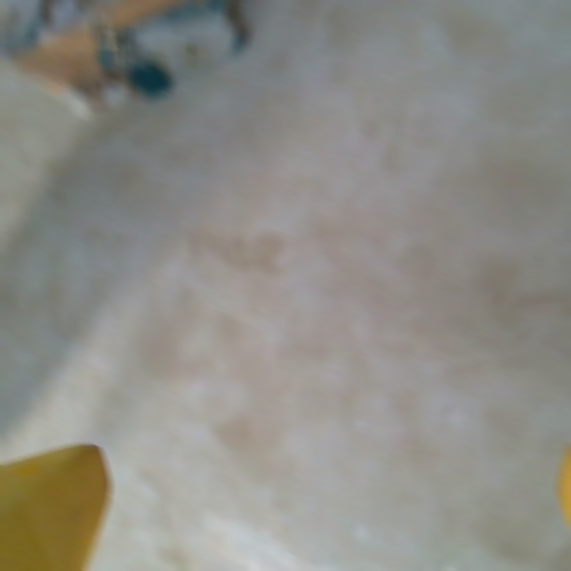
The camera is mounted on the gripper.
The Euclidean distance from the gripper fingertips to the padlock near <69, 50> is 0.375 metres.
